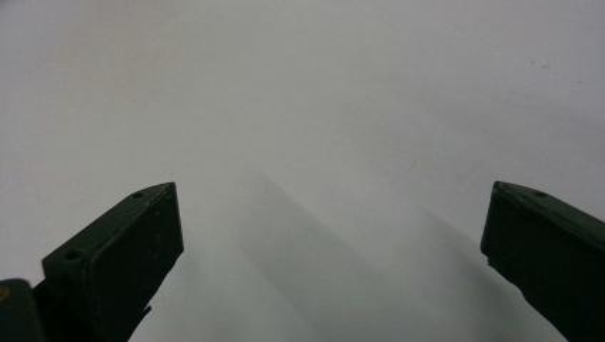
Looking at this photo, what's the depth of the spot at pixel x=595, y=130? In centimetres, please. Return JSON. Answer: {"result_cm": 12.5}
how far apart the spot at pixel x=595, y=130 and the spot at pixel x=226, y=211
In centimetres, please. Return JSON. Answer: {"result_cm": 15.5}
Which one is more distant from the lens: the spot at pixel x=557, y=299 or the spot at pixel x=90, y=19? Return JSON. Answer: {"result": "spot at pixel x=90, y=19"}
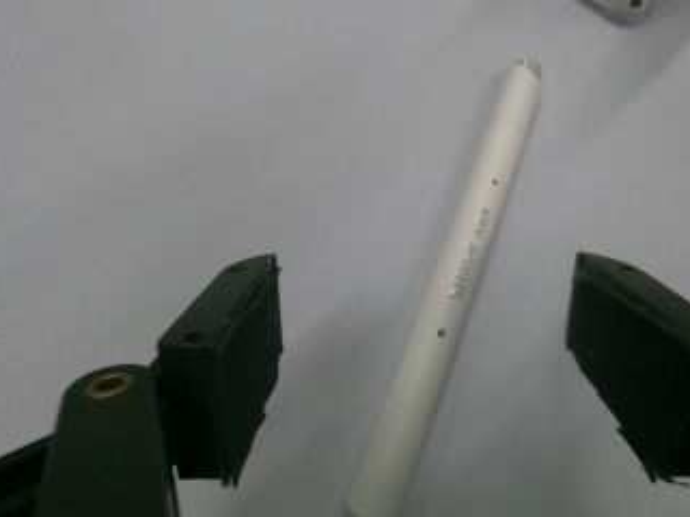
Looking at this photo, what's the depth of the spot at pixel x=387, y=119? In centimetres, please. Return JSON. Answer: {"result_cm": 15.9}
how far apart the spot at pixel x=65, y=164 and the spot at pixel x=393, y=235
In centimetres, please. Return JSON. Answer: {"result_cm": 11.4}
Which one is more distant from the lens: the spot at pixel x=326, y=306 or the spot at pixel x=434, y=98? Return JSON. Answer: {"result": "spot at pixel x=434, y=98"}
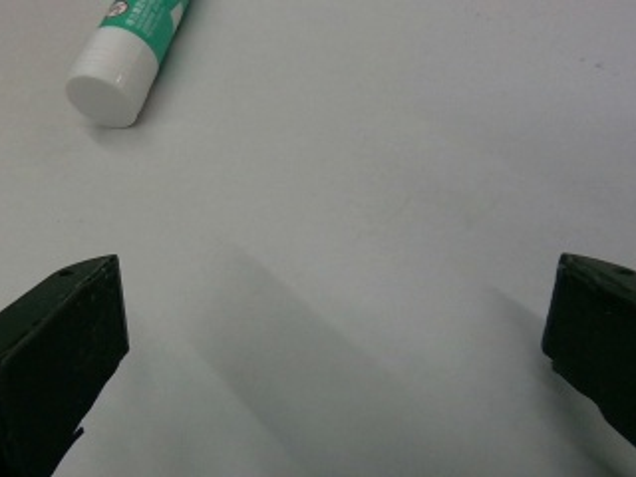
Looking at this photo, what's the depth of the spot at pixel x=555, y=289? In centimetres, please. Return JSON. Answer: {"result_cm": 8.5}
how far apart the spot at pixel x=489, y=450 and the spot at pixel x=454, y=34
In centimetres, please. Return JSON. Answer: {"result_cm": 14.0}
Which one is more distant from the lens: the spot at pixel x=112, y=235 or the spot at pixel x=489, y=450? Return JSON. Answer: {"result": "spot at pixel x=112, y=235"}
